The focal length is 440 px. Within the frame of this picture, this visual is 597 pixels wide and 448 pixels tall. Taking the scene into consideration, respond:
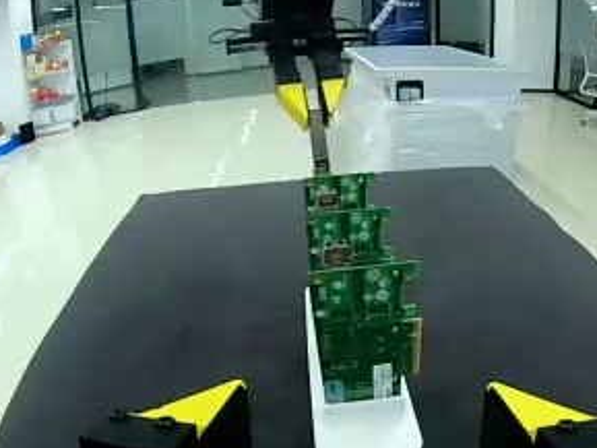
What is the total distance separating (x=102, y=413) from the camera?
1.128 ft

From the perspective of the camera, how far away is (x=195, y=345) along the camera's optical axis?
427 mm

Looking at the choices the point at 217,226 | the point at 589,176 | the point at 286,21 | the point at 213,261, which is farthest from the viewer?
the point at 589,176

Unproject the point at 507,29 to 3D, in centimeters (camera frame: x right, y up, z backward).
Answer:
(249.0, 245.1, -455.5)

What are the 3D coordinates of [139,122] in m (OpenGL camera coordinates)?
(-2.016, 1.237, -5.085)

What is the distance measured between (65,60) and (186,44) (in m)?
1.781

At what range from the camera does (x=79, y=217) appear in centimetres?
279.6

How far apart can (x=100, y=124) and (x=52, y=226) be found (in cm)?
317.1

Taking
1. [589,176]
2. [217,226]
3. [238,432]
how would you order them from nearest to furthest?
[238,432] → [217,226] → [589,176]

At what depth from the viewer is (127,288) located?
0.531 meters

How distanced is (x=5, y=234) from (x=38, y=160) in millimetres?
2046

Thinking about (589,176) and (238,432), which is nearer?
(238,432)

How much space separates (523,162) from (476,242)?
290.6 cm

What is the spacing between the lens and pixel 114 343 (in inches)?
17.09

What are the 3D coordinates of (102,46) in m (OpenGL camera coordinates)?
(-2.824, 2.415, -5.277)

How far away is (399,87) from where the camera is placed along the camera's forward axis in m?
2.314

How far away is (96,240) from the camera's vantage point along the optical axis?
245.2 centimetres

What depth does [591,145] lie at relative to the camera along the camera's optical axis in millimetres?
3308

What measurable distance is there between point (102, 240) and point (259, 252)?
219.8cm

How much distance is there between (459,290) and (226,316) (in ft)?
0.859

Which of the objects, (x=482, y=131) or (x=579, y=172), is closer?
(x=482, y=131)

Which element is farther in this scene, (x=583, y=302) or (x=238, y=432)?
(x=583, y=302)

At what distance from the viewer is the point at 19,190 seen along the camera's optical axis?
11.580 ft
